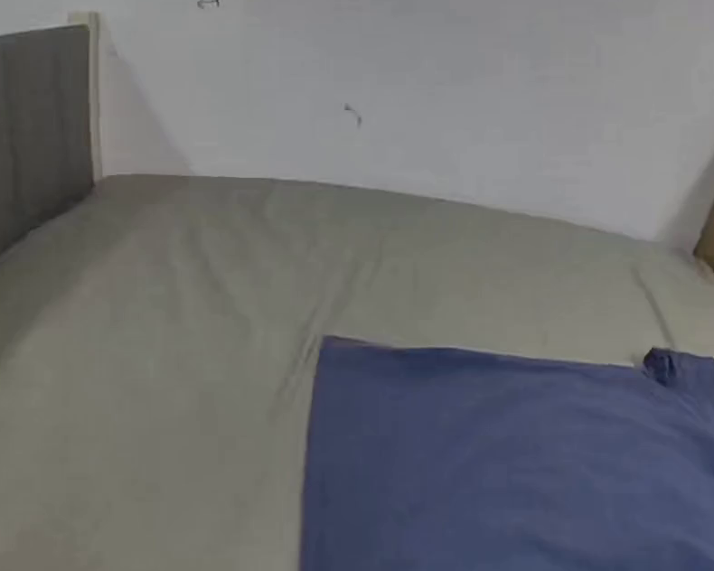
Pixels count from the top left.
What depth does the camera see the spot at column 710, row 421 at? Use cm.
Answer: 52.4 cm.
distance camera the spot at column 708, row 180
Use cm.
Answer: Depth: 109.7 cm.
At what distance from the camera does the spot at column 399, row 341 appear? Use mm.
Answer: The camera is 611 mm from the spot at column 399, row 341.
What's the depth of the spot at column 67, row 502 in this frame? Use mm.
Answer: 358 mm, roughly.
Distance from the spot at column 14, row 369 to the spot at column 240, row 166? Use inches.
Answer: Looks like 29.8 in.
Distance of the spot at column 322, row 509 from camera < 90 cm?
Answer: yes
